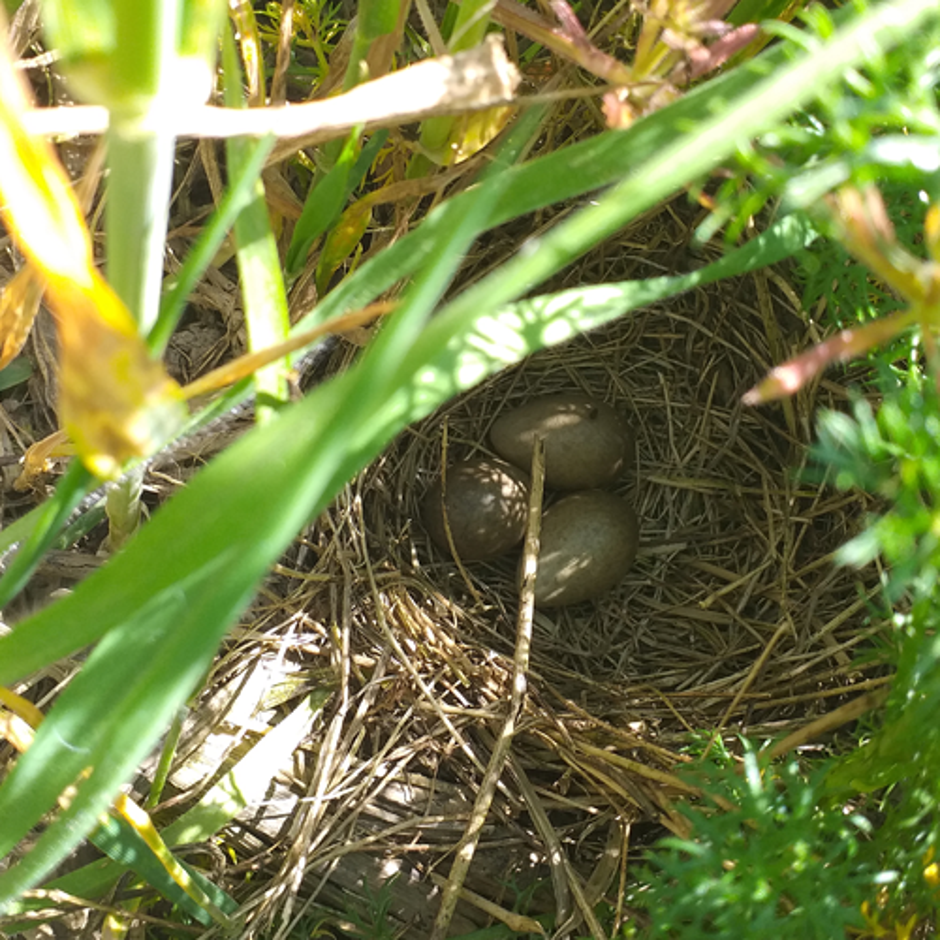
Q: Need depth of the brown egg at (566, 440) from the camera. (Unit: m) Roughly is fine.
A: Its depth is about 0.24m.
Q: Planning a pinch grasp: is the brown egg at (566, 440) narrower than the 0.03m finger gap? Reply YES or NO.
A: YES
